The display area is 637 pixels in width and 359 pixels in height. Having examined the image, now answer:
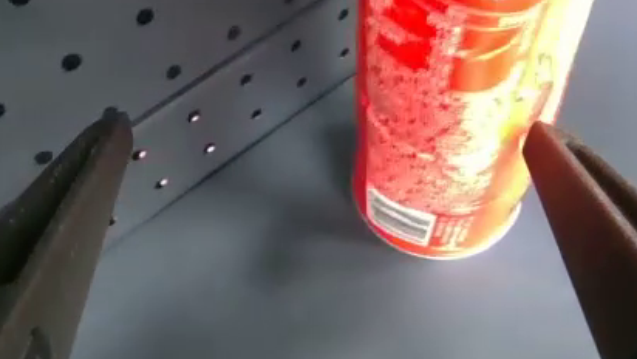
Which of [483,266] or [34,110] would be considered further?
[483,266]

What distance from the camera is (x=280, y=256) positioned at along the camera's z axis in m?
0.206

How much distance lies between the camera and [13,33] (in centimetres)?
12.1

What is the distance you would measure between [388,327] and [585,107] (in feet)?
0.453

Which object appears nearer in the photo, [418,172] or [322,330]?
[418,172]

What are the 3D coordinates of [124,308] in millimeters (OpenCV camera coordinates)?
(-77, 51, 197)

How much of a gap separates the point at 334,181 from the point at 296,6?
0.076m

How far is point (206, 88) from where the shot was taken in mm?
180

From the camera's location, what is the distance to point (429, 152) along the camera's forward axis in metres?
0.140

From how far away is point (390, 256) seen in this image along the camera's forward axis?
20.6 cm

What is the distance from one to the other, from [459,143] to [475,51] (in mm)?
29

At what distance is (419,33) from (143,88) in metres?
0.093

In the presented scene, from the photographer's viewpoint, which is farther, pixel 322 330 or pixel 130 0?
pixel 322 330

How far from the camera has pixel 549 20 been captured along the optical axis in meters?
0.108

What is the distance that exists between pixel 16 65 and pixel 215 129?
0.082 m

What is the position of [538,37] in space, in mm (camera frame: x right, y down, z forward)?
(47, -31, 111)

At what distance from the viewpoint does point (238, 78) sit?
18.7 centimetres

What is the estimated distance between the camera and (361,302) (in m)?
0.199

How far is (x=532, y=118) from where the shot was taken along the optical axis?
13.2 cm

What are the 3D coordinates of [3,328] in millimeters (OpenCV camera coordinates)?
(-45, 21, 69)

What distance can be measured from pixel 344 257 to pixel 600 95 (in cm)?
14.4
